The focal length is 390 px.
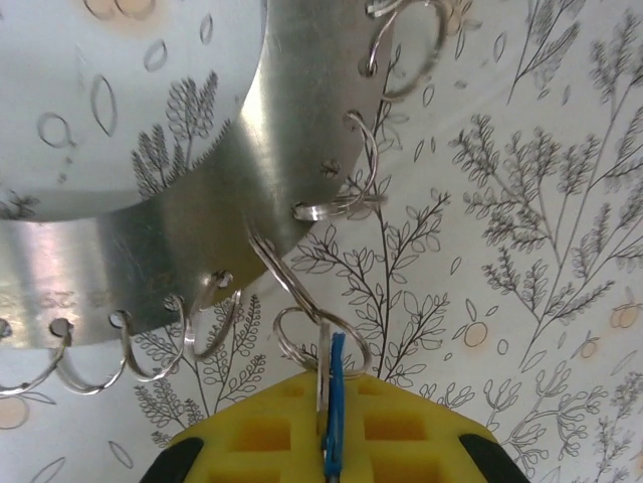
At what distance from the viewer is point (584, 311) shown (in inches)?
5.57

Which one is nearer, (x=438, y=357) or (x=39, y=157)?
(x=39, y=157)

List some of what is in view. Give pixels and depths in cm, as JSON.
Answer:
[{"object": "blue-tagged key", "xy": [335, 387], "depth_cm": 7.6}]

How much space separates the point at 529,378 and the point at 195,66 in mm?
149

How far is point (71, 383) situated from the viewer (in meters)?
0.097

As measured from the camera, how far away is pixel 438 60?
0.099 metres

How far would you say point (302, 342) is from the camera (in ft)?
0.367

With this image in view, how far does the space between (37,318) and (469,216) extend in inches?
4.53

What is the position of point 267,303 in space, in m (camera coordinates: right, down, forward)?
(-0.015, 0.017, 0.105)

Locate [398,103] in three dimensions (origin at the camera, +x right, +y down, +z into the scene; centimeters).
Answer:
(1.9, -3.5, 9.9)

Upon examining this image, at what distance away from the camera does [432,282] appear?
0.118 meters

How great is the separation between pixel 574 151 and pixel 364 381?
0.096 m

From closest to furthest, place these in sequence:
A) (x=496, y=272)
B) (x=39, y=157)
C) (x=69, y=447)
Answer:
(x=39, y=157), (x=69, y=447), (x=496, y=272)

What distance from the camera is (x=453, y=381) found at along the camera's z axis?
0.437 feet

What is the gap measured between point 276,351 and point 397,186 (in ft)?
0.186

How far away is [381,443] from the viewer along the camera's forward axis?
0.061m

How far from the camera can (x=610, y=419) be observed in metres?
0.166

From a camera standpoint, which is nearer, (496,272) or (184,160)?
(184,160)
